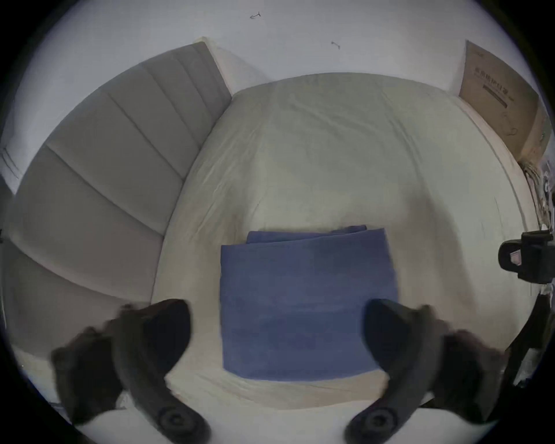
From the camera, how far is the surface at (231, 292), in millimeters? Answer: 205 millimeters
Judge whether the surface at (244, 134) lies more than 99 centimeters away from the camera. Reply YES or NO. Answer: NO
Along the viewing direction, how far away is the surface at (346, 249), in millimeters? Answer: 188 millimeters
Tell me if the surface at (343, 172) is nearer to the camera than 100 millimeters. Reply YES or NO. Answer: NO
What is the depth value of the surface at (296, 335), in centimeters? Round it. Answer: 15 centimeters
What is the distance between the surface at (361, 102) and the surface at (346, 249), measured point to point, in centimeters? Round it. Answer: 49 centimeters
